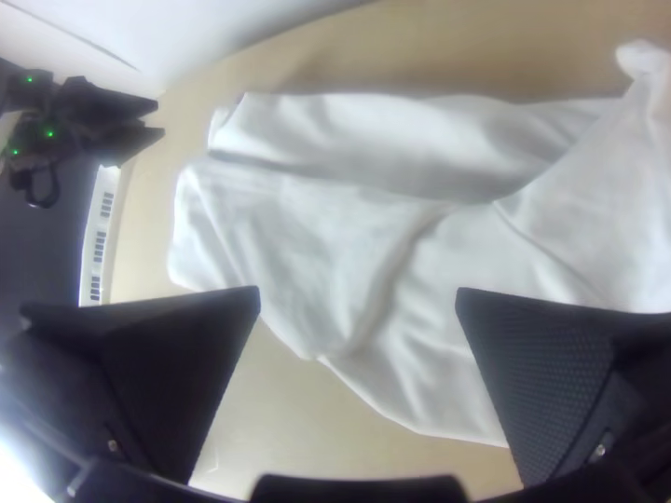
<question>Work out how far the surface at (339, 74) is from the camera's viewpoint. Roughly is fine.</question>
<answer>278 mm</answer>
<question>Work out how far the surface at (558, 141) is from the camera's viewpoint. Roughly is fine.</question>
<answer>144 mm</answer>
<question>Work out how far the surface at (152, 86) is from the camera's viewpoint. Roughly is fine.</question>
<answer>955 mm</answer>
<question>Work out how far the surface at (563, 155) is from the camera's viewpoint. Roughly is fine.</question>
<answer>141 mm</answer>
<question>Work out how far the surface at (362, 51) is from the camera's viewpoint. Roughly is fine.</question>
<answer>267 mm</answer>
